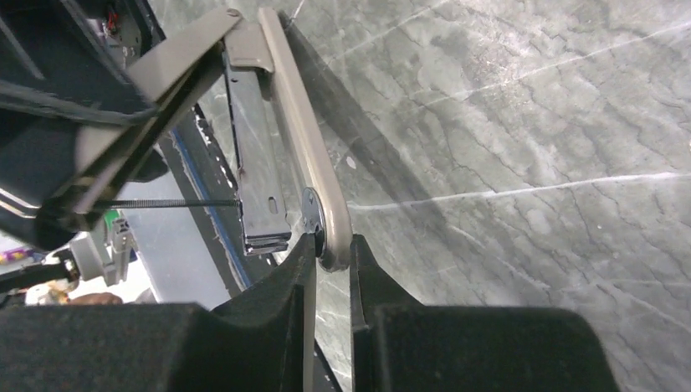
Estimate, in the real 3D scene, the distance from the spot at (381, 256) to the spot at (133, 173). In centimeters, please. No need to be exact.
Approximately 13 centimeters.
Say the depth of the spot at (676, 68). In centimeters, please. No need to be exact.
Approximately 9 centimeters.
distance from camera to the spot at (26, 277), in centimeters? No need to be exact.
Approximately 86 centimeters.
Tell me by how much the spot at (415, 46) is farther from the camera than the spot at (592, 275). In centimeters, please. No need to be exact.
Approximately 3 centimeters.
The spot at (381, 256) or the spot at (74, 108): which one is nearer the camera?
The spot at (74, 108).
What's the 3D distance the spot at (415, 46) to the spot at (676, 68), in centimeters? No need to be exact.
Approximately 9 centimeters.
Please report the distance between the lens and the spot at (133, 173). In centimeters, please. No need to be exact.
Approximately 15 centimeters.
